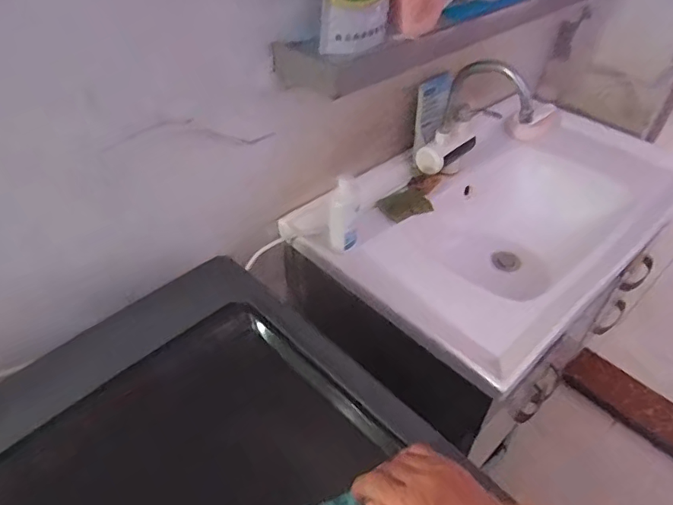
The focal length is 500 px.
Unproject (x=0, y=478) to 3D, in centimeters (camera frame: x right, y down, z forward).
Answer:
(-33.7, 22.6, 50.2)

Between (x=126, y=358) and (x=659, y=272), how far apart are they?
1.958m

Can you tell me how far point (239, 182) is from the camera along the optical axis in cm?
78.5

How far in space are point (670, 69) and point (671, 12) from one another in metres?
0.112

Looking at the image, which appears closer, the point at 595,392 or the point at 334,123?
the point at 334,123

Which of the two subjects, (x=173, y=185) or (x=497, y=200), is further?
(x=497, y=200)

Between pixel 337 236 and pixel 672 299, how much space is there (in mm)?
1655

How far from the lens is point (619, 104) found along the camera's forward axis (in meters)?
1.118

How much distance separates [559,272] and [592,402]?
1.927ft

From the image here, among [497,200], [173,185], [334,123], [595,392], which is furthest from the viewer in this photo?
[595,392]

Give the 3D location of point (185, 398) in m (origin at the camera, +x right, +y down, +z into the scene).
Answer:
(-0.195, 0.189, 0.650)

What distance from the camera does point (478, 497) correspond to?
0.424 metres

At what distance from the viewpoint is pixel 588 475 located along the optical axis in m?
1.343

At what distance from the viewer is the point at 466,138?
0.975m

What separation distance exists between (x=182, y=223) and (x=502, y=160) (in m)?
0.685

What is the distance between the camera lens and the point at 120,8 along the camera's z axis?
551 mm

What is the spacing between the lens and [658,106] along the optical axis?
42.36 inches

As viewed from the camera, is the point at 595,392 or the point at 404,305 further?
the point at 595,392

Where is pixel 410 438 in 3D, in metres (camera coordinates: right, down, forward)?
(0.077, 0.194, 0.522)

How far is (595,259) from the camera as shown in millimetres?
1085

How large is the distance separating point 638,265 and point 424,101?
0.591m

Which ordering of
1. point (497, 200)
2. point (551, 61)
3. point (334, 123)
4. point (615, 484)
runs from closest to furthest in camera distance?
point (334, 123) < point (497, 200) < point (551, 61) < point (615, 484)

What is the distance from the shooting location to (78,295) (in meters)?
0.645
